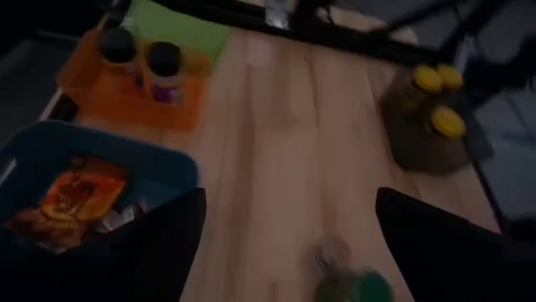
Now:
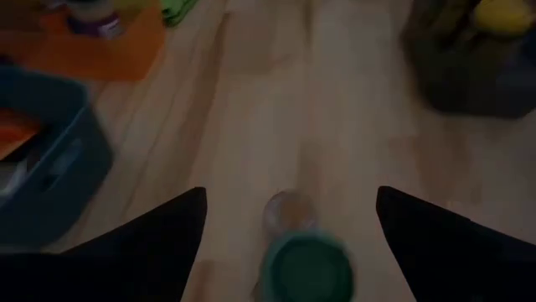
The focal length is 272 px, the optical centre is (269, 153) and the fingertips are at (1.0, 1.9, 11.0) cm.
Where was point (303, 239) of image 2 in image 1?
[370, 278]
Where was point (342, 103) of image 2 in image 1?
[346, 160]
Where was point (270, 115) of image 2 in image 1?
[299, 168]
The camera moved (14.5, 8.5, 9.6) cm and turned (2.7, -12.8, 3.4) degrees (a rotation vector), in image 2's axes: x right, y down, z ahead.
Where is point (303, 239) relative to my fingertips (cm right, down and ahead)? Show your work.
Same point in image 1: (370, 278)
Lens distortion: small
Corrected for the turn = (370, 278) rotated by (-2.7, 12.8, -3.4) degrees = (460, 302)
Parallax in x = 460 - 303 = 157 px
Pixels from centre = 460 - 269 = 191 px
Depth = (focal length × move right - pixels from centre × move ahead) / parallax = (272 × 14.5 - 191 × 9.6) / 157 = (3944 - 1833.6) / 157 = 2110.4 / 157 = 13.4 cm
Right of the camera = (x - centre x) × depth / focal length = (303 - 269) × 13.4 / 272 = 1.7 cm
Down from the camera = (y - centre y) × depth / focal length = (239 - 153) × 13.4 / 272 = 4.2 cm
From the fingertips = (right, down, depth) - fingertips = (1.7, 4.2, 13.4) - (1.0, 1.9, 11.0) = (0.7, 2.3, 2.4) cm
Between the fingers? no
